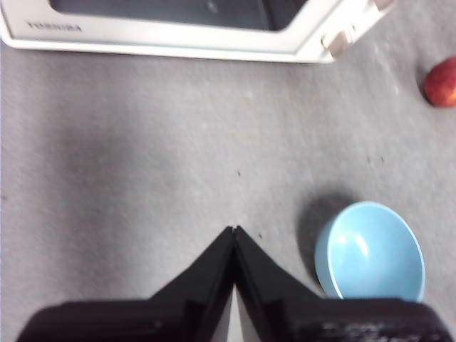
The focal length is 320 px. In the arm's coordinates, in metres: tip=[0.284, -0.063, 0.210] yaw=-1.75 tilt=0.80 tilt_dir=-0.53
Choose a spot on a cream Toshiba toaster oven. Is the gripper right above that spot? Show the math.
Cream Toshiba toaster oven: at (178, 32)
Going straight down, the gripper lands at: (161, 281)
Error right in the picture ≈ -0.012 m (measured parallel to the ground, though from here the point appears right of the landing spot)
Error up in the picture ≈ 0.229 m
Picture right, in the arm's axes = (cos(yaw), sin(yaw)) = (cos(-1.75), sin(-1.75)) = (-0.178, -0.984)
Picture up, in the arm's axes = (-sin(yaw), cos(yaw)) = (0.984, -0.178)
Move = error right × picture right + error up × picture up = -0.012 × (-0.178, -0.984) + 0.229 × (0.984, -0.178) = (0.227, -0.029) m
New position = tip + move = (0.284, -0.063) + (0.227, -0.029) = (0.511, -0.092) m
Distance to move = √(0.227² + (-0.029)²) = 0.229 m
Lined up (within 0.02 m)? 0.229 ≥ 0.02, so no
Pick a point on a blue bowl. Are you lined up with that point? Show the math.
Blue bowl: at (370, 253)
Going straight down, the gripper lands at: (161, 281)
Error right in the picture ≈ 0.239 m
Error up in the picture ≈ 0.036 m
Picture right, in the arm's axes = (cos(yaw), sin(yaw)) = (cos(-1.75), sin(-1.75)) = (-0.178, -0.984)
Picture up, in the arm's axes = (-sin(yaw), cos(yaw)) = (0.984, -0.178)
Move = error right × picture right + error up × picture up = 0.239 × (-0.178, -0.984) + 0.036 × (0.984, -0.178) = (-0.007, -0.242) m
New position = tip + move = (0.284, -0.063) + (-0.007, -0.242) = (0.277, -0.305) m
Distance to move = √((-0.007)² + (-0.242)²) = 0.242 m
Lined up (within 0.02 m)? 0.242 ≥ 0.02, so no
